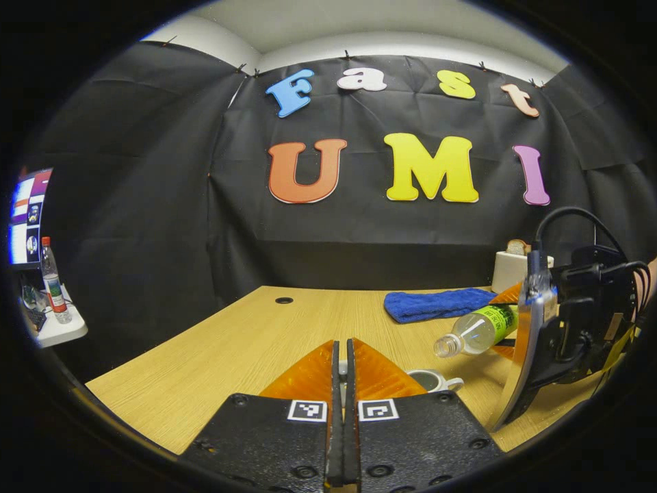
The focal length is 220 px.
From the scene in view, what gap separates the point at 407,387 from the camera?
0.078 metres

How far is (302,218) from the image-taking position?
749 mm

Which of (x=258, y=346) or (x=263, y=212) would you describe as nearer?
(x=258, y=346)

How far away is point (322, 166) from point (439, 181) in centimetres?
41.7

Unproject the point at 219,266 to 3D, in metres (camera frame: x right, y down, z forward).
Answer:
(-0.446, 0.087, 0.810)

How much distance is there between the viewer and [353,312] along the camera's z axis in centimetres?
52.3

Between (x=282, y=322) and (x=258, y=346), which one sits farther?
(x=282, y=322)

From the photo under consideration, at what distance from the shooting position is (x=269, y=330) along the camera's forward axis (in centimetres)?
41.6

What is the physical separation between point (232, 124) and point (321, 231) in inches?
28.11

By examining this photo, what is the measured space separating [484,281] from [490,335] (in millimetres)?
610

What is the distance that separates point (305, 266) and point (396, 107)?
788mm

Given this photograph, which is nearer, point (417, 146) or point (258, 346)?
point (258, 346)

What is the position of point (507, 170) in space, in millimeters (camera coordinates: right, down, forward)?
(675, -341, 576)

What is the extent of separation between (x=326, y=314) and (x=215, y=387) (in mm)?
345

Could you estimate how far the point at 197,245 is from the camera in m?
0.750

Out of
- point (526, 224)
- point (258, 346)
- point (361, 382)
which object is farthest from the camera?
point (526, 224)

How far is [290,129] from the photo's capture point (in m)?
0.769

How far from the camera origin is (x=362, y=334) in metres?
0.403

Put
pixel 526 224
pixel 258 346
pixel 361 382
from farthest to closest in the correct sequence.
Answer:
1. pixel 526 224
2. pixel 258 346
3. pixel 361 382

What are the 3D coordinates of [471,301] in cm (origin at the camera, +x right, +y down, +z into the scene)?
(35.9, 15.7, 45.1)

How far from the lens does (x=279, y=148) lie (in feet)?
2.545

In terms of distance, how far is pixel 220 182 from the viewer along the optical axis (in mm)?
794

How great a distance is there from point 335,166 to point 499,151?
66.2 cm
